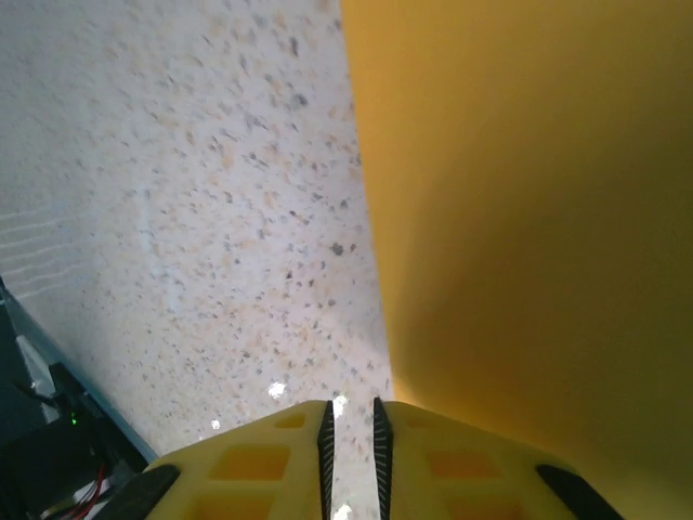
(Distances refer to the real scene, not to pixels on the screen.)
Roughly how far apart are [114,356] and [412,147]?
27.3cm

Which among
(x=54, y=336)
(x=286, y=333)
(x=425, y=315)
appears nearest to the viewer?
(x=425, y=315)

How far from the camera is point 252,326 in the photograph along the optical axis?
0.15 metres

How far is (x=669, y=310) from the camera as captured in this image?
64 mm

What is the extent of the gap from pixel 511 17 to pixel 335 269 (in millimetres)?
67

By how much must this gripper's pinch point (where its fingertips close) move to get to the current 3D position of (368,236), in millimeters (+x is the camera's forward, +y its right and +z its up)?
(7, 3, 41)

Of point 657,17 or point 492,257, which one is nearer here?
point 657,17

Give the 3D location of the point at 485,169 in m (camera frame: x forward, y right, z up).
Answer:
(0.077, 0.025, 0.017)

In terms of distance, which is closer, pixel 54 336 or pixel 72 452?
pixel 72 452

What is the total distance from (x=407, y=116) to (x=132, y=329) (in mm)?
215

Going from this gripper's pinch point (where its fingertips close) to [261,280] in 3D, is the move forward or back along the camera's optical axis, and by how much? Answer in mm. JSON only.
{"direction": "forward", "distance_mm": 42}

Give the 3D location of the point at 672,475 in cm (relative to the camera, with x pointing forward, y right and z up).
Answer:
(7.2, 5.5, -3.6)

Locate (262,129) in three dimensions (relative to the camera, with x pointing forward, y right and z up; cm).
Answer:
(11.3, -2.3, 3.6)

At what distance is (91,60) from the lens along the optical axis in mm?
169

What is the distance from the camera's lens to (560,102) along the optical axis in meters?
0.07

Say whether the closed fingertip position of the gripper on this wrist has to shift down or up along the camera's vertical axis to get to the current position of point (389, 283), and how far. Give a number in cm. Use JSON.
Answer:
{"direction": "up", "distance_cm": 3.0}

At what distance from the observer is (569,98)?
64 millimetres

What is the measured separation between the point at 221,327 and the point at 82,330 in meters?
0.22

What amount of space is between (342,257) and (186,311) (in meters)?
0.10

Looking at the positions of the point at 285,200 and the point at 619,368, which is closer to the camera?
the point at 619,368

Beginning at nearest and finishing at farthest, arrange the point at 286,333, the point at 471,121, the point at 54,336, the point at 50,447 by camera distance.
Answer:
the point at 471,121 → the point at 286,333 → the point at 50,447 → the point at 54,336

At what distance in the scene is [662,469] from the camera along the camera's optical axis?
73 mm

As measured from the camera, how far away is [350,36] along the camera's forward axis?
0.284ft

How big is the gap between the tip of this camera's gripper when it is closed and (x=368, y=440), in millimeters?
35

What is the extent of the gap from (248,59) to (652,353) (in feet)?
0.36

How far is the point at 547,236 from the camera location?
7.3 centimetres

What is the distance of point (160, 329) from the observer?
208 mm
